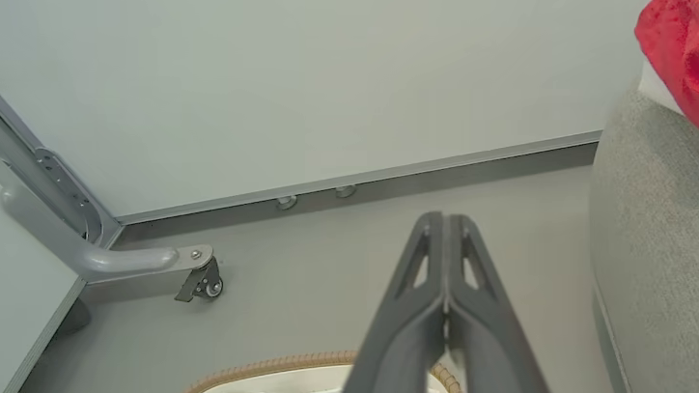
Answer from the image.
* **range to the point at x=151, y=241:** 0.97 m.
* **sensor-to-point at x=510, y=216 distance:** 0.71 m.
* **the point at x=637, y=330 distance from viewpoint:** 0.30 m.
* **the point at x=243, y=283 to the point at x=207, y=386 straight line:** 0.32 m.
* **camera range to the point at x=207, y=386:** 0.48 m.
